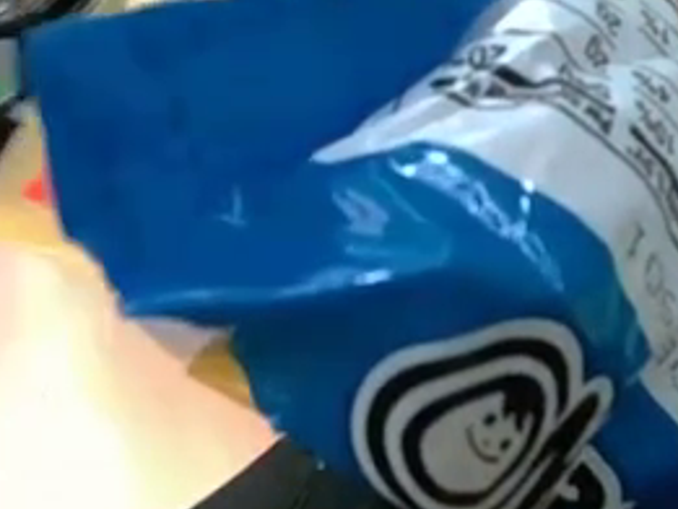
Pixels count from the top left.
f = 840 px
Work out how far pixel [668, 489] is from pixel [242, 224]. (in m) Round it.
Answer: 0.04 m.
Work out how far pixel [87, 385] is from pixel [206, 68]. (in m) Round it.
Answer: 0.35 m.
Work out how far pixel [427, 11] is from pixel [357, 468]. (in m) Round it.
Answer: 0.04 m.
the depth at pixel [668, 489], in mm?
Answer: 66 mm.
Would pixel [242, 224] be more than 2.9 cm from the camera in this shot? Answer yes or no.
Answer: Yes.
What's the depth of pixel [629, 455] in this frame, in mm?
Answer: 65 mm.
